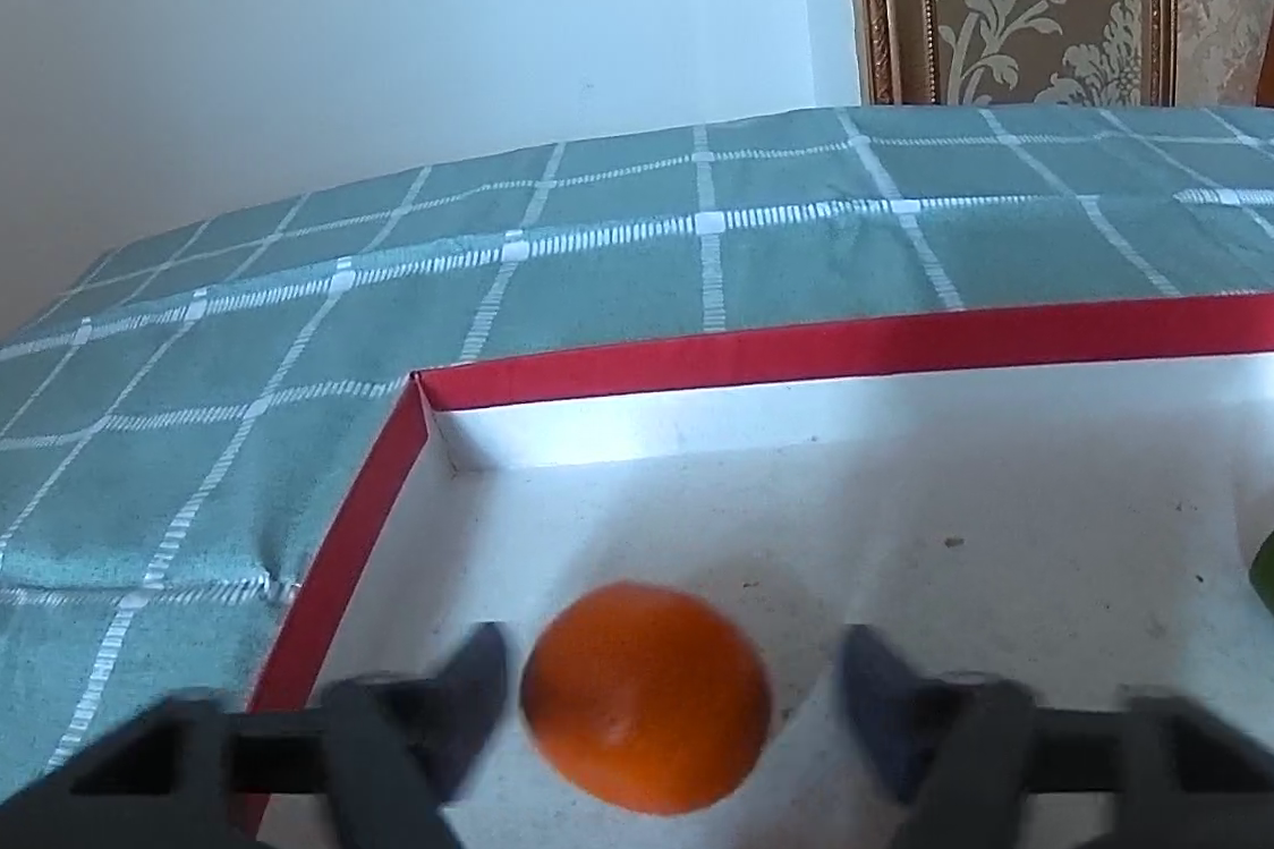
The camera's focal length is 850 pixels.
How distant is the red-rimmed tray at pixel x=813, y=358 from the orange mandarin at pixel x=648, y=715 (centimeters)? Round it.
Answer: 13
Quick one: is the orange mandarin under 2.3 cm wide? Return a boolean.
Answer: false
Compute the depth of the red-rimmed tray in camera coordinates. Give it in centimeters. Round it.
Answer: 22
